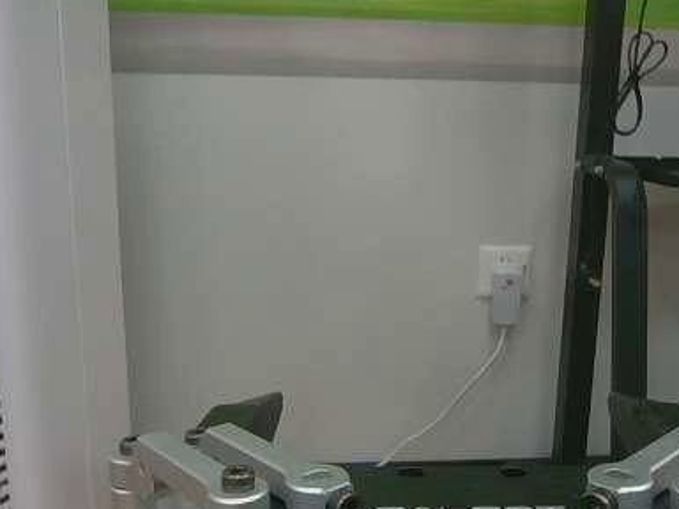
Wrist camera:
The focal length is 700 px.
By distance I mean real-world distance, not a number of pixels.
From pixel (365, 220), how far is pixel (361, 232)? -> Around 0.020 metres.
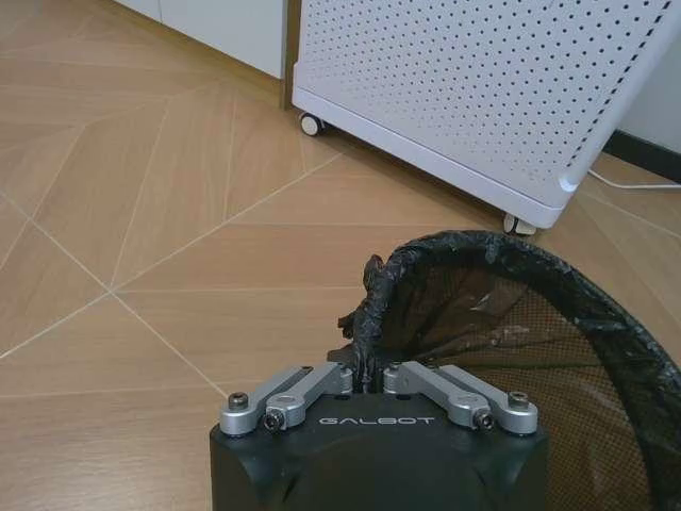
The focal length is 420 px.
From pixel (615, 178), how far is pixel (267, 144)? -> Around 0.777 metres.
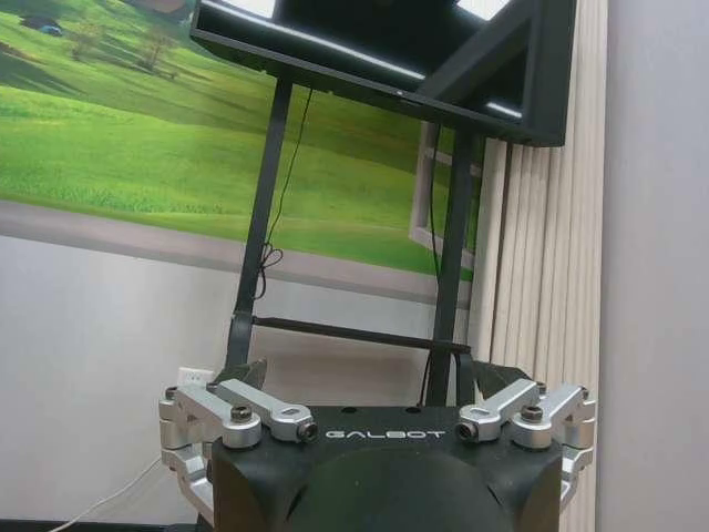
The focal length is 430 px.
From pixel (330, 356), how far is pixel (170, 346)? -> Around 0.406 metres.
